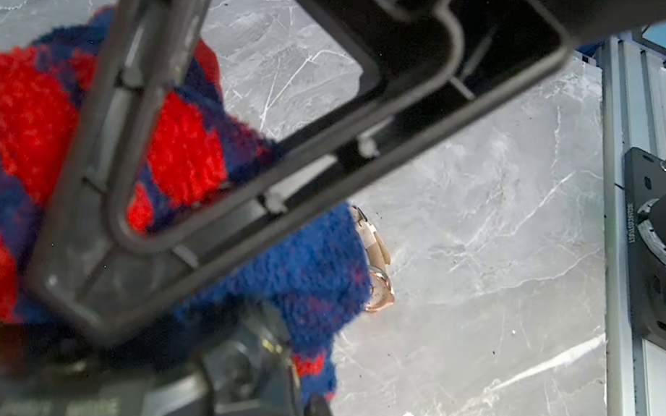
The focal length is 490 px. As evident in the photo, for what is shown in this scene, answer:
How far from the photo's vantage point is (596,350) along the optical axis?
0.38m

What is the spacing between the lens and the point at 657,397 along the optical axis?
373 mm

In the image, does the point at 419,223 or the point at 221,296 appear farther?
the point at 419,223

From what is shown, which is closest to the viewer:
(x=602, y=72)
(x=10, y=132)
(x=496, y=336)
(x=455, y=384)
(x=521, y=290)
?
(x=10, y=132)

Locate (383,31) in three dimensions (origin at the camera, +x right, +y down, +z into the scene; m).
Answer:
(0.008, -0.027, 0.077)

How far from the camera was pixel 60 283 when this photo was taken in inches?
2.55

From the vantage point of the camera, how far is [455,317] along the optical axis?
356 mm

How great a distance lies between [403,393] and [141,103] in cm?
28.4

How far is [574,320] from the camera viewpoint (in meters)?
0.39

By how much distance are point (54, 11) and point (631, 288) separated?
53.1 centimetres

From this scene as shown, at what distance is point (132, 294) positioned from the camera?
6.8cm

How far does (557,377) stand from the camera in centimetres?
35.5

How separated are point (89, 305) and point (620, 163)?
0.54m

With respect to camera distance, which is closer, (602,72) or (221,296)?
(221,296)

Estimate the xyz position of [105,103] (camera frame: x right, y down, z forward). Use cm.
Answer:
(-3.2, -1.4, 6.4)

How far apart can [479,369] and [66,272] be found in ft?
1.04

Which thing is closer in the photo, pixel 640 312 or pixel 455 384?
pixel 455 384

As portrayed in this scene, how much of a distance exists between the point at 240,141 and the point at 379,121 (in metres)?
0.02

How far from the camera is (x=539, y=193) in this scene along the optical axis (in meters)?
0.45

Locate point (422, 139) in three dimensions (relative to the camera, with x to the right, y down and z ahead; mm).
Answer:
(13, -10, 73)

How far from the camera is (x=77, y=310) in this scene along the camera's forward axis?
65 mm

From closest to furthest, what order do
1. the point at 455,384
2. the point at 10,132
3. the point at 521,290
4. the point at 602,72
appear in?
the point at 10,132 < the point at 455,384 < the point at 521,290 < the point at 602,72

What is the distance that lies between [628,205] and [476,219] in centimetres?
16.2
